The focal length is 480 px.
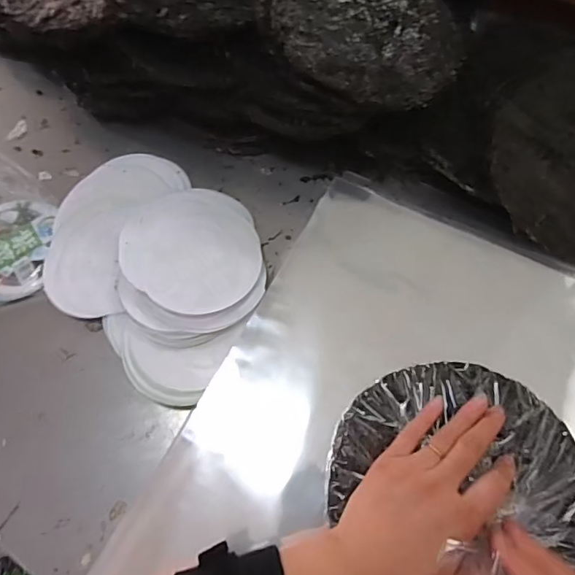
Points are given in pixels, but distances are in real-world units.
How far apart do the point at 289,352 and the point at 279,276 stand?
0.077 metres

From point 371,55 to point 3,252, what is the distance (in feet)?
1.448

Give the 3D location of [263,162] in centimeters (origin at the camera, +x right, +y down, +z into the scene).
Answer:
(-2.9, -14.9, 56.4)

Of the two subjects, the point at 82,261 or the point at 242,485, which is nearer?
the point at 242,485

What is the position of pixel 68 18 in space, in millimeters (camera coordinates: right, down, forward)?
(-234, -287, 498)

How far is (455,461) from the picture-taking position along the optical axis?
36.7cm

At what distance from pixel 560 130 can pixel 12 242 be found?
601 millimetres

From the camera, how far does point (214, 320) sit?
1.531 feet

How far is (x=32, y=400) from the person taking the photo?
1.570ft

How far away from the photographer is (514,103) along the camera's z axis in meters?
0.501

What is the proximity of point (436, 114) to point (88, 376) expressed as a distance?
1.467ft

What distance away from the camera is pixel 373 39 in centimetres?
47.2

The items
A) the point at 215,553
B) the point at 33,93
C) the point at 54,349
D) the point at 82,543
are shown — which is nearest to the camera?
the point at 215,553

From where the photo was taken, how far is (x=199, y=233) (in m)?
0.511

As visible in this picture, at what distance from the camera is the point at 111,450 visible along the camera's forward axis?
45.5cm

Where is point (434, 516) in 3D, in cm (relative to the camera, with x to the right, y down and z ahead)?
(10.3, 15.9, 35.3)

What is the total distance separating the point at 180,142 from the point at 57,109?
17.2 cm

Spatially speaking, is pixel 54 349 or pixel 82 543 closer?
pixel 82 543

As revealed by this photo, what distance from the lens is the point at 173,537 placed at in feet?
1.373

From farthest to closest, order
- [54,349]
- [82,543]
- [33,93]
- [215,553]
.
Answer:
1. [33,93]
2. [54,349]
3. [82,543]
4. [215,553]

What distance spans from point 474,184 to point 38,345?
18.59 inches

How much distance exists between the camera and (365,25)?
1.551ft

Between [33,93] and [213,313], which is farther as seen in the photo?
[33,93]
